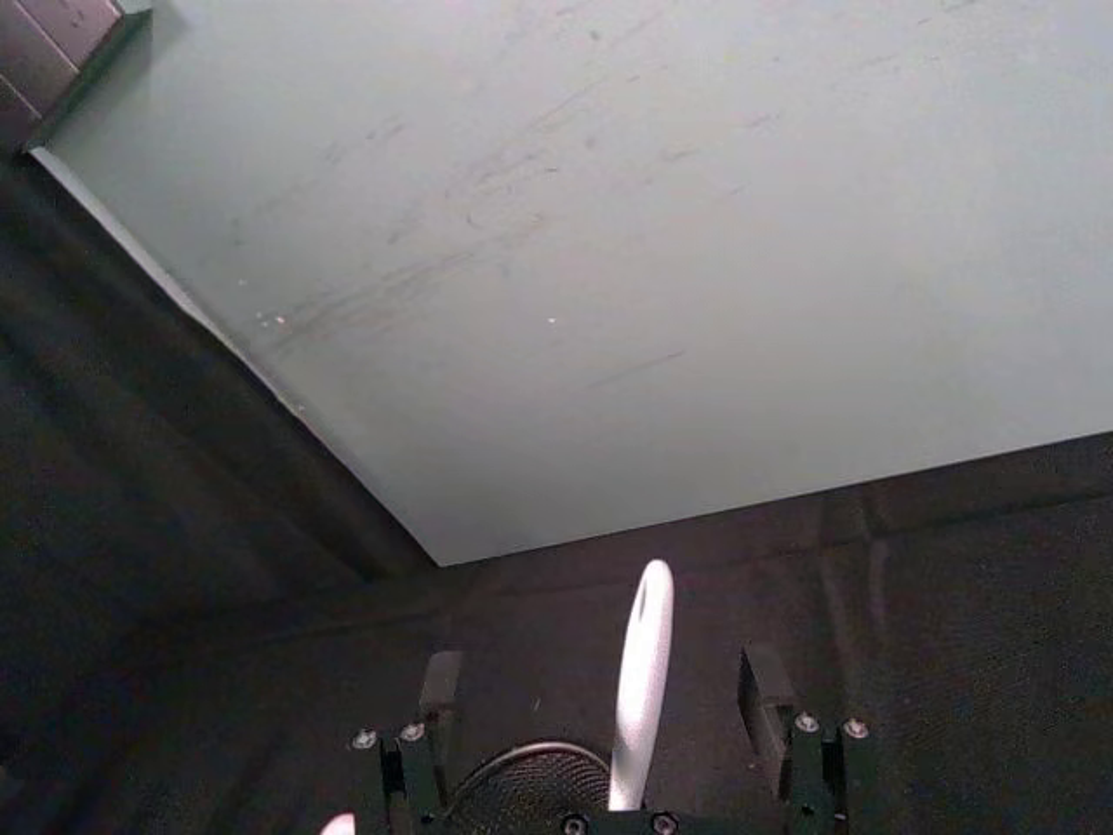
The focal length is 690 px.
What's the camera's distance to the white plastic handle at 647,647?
~15.7 cm
